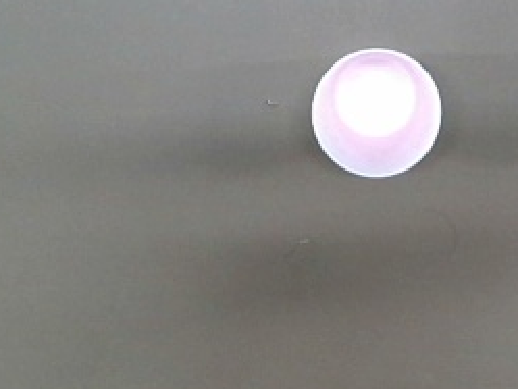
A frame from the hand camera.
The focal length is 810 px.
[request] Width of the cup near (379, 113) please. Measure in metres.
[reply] Around 0.085 metres, I'd say.
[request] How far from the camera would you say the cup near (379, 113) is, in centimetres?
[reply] 54.8 centimetres, roughly.
